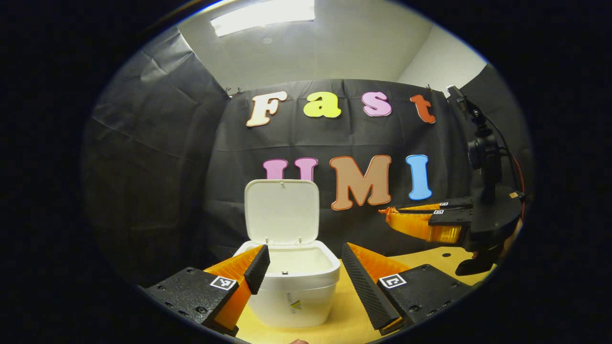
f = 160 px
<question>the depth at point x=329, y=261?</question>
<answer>26.5 cm</answer>
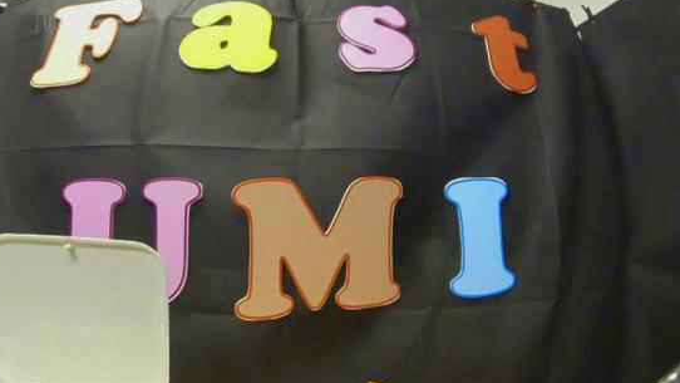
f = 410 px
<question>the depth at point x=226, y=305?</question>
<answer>73.0 cm</answer>
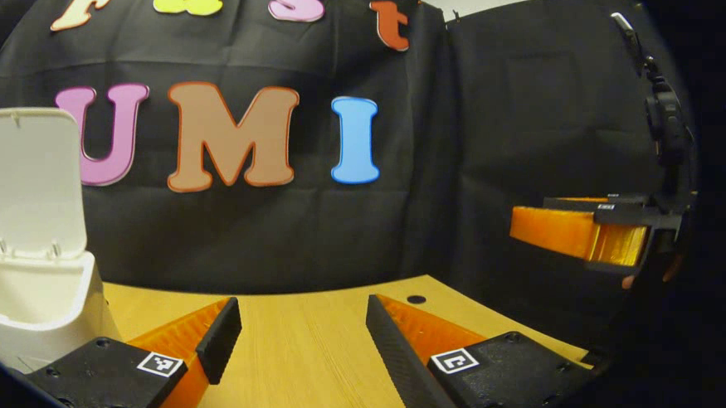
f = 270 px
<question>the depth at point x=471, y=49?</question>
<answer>79.9 cm</answer>
